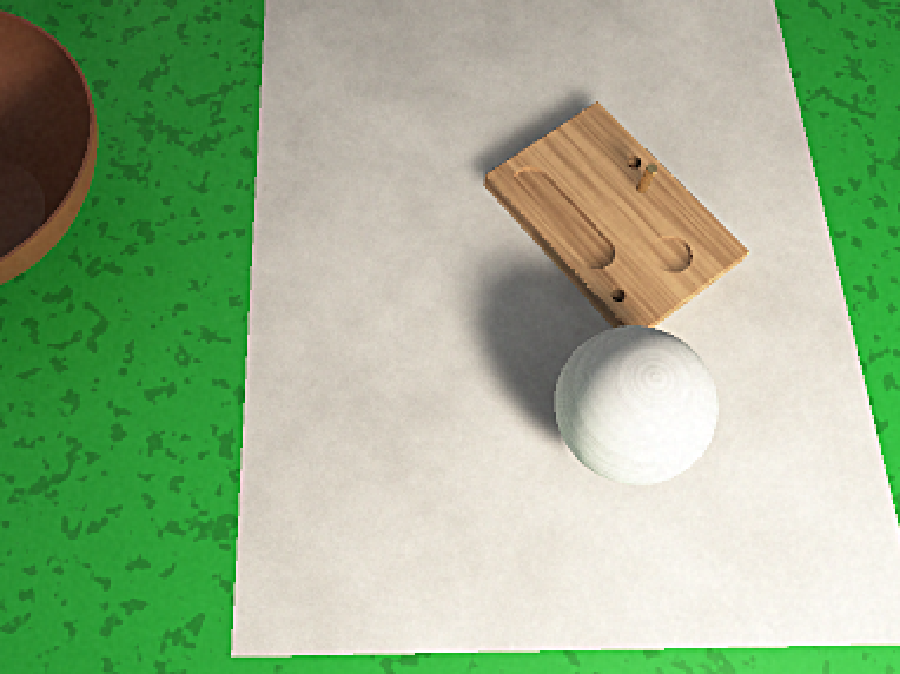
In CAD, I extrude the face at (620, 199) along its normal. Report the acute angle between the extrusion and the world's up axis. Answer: 0°.
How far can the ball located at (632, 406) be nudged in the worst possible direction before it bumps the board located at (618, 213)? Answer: 1.4 cm.
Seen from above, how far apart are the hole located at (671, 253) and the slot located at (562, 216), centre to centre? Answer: 5.5 cm.
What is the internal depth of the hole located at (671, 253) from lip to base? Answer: 0.4 cm.
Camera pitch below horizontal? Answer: 68°.
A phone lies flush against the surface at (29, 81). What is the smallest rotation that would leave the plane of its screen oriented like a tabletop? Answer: 58°.
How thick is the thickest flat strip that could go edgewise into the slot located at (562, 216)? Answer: 1.9 cm.
